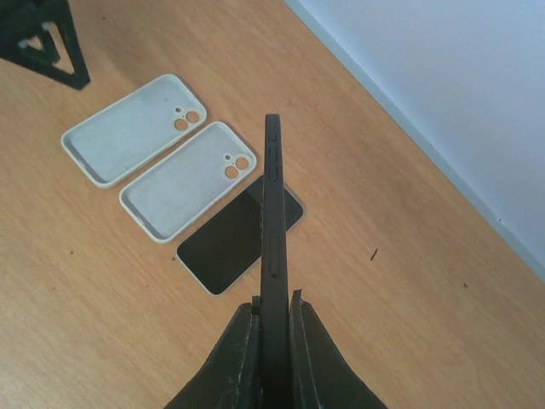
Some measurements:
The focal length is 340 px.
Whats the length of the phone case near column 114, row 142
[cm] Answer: 15.2
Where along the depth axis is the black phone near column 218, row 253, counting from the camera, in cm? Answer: 36.6
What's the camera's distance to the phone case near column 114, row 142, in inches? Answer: 14.6
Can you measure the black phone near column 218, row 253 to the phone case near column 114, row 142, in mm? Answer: 169
